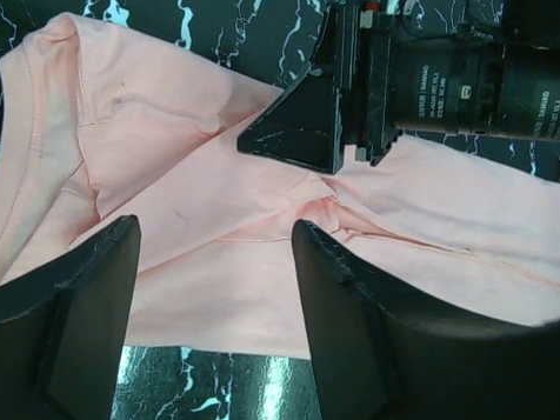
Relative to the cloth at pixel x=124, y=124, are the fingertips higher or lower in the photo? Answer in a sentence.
In the photo, the fingertips appear lower than the cloth at pixel x=124, y=124.
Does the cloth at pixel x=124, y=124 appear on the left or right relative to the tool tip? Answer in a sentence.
Relative to my fingers, the cloth at pixel x=124, y=124 is on my left.
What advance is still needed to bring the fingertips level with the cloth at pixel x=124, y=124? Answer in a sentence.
Only counting the approach direction, the cloth at pixel x=124, y=124 is forward of the fingertip plane by 157 mm.
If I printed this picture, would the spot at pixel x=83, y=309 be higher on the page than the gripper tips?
No.
